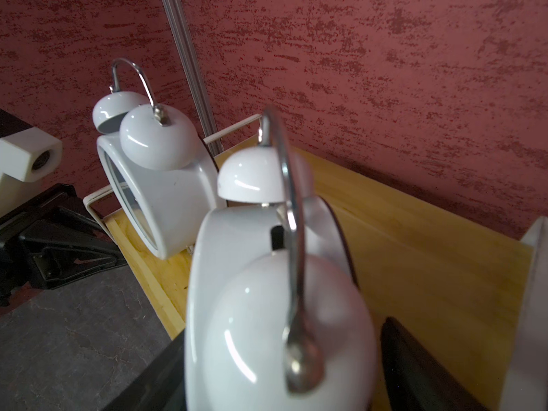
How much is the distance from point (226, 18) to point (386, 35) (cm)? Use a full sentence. From point (226, 18) to point (386, 35) it is 35.3cm.
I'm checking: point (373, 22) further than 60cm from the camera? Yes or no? no
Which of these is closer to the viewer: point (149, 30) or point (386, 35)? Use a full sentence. Comparing point (149, 30) with point (386, 35), the nearer to the camera is point (386, 35).
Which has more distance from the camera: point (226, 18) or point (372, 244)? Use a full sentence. Between point (372, 244) and point (226, 18), the greater distance from the camera belongs to point (226, 18).
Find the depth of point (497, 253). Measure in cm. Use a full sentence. In this image, the depth of point (497, 253) is roughly 14.7cm.
